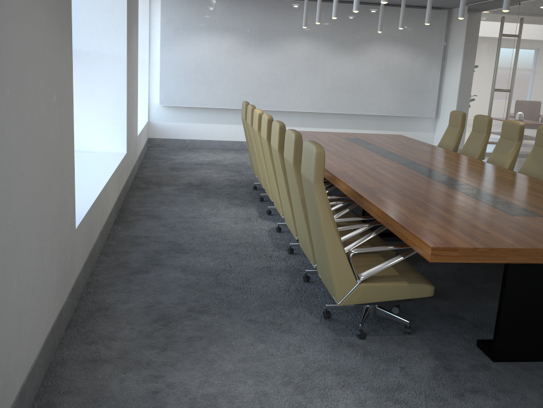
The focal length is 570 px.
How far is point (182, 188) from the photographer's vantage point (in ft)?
29.2

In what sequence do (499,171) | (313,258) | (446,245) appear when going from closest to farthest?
1. (446,245)
2. (313,258)
3. (499,171)

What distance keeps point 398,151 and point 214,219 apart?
8.82 ft

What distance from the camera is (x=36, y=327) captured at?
10.7 feet

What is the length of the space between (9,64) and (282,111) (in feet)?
36.3

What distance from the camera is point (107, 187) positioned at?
246 inches

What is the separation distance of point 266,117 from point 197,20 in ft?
23.3

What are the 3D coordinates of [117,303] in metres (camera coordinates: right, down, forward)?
(-1.24, 0.80, 4.55)

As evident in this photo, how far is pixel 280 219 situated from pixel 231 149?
6.20 meters

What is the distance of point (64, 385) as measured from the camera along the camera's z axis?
336 centimetres

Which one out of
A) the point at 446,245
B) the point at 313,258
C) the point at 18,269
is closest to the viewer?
the point at 18,269

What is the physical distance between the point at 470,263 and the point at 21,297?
4.68 metres

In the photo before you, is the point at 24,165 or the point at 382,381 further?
the point at 382,381

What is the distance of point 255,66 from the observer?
42.4 feet

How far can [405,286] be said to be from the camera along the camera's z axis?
4137 millimetres

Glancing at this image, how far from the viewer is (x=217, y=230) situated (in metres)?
6.75

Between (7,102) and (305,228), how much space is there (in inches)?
110

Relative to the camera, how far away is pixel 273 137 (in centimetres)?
575

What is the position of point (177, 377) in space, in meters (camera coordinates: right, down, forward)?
(-0.59, 1.08, 3.54)

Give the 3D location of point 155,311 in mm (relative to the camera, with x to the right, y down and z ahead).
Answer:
(-915, 848, 4449)

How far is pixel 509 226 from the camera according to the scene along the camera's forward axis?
4142 mm

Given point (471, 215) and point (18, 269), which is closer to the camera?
point (18, 269)

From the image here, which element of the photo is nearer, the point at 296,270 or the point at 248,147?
the point at 296,270
